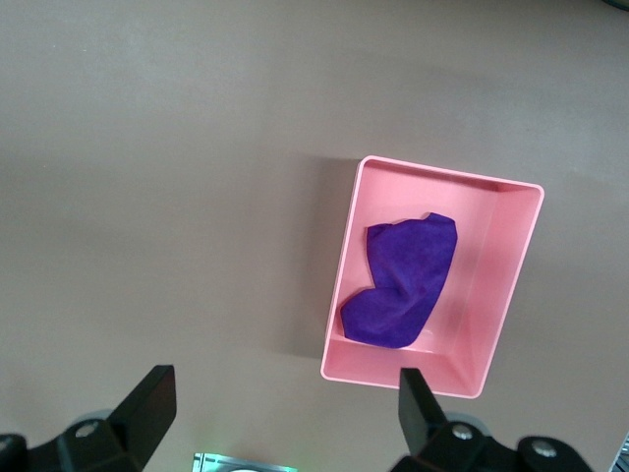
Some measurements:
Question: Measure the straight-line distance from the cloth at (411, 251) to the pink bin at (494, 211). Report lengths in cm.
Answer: Around 14.3 centimetres.

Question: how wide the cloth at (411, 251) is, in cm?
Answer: Roughly 11.5 centimetres.

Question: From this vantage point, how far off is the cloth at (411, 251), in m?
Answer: 0.572 metres or so.

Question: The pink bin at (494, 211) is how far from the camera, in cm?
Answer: 57.8 centimetres.

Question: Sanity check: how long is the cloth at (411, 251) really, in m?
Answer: Roughly 0.216 metres.

